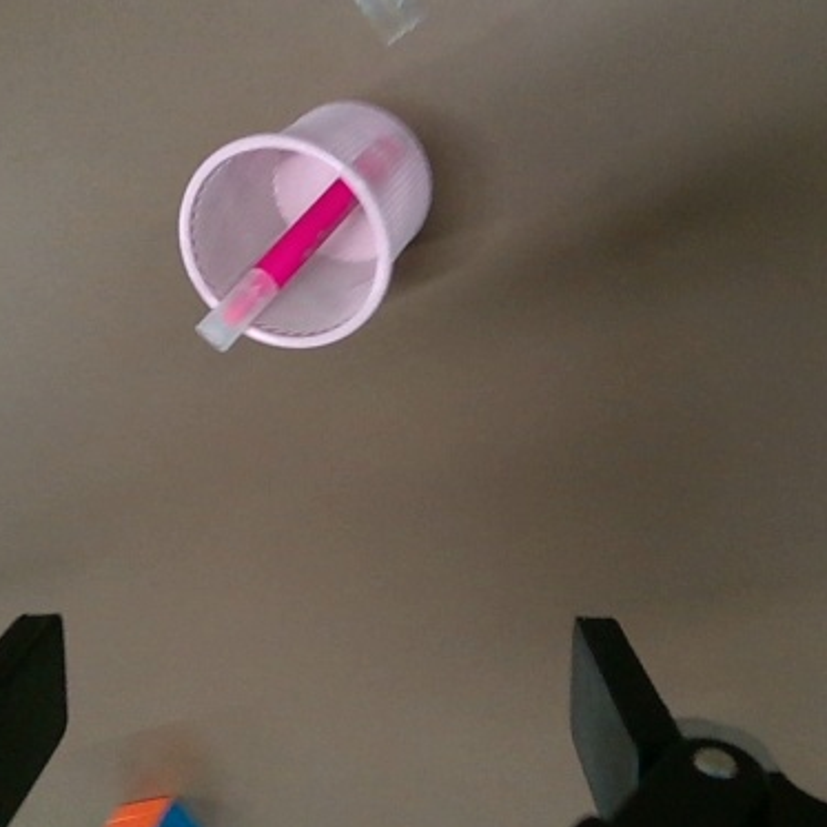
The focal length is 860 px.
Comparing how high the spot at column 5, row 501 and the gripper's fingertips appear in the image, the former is higher.
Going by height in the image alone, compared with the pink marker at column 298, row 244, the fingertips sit lower.
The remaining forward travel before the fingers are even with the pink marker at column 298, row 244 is 18.8cm.
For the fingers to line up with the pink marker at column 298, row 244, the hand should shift 2.2cm left.
